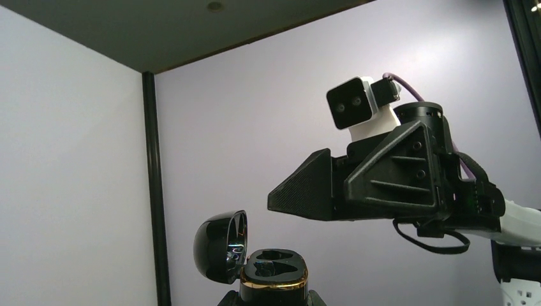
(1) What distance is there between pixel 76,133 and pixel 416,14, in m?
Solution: Best guess: 0.902 m.
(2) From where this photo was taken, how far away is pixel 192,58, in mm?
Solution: Close to 930 mm.
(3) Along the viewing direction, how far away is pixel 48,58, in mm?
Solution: Roughly 653 mm.
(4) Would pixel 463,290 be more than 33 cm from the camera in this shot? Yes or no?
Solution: Yes.
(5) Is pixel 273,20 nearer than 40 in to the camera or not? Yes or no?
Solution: Yes.
